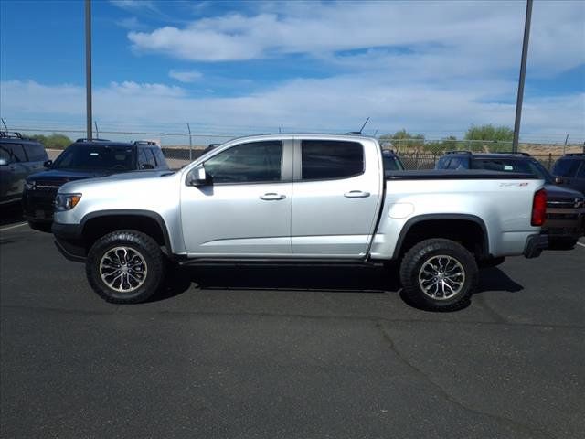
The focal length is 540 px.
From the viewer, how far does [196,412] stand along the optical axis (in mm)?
3689

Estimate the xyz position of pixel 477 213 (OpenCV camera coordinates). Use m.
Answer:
(2.00, -0.06, 5.82)

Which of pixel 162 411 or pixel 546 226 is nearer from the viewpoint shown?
pixel 162 411

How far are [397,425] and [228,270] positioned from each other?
4551 millimetres

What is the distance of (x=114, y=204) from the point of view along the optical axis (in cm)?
599

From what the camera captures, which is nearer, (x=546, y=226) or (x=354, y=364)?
(x=354, y=364)

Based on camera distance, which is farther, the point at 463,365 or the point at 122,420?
the point at 463,365

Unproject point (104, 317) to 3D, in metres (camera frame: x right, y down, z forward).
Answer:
(-1.98, 1.03, 5.68)

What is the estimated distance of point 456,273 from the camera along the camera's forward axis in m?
5.95

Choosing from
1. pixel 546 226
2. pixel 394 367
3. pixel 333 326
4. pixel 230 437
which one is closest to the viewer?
pixel 230 437

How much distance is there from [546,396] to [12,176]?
38.8 feet

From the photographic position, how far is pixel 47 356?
4.64 meters

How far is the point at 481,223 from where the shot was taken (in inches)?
229

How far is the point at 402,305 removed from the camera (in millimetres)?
6230

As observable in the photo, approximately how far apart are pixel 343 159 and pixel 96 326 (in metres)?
3.17

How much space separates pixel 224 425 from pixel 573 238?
343 inches

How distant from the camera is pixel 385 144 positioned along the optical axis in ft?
95.5

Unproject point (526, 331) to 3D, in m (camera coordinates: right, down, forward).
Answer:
(2.33, 1.12, 5.39)

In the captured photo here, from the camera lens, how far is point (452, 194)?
5.85m

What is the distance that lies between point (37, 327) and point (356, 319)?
10.6 ft

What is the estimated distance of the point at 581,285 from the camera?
7250 mm

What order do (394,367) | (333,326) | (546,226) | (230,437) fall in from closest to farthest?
(230,437)
(394,367)
(333,326)
(546,226)

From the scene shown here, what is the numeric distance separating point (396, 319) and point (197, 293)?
2435mm
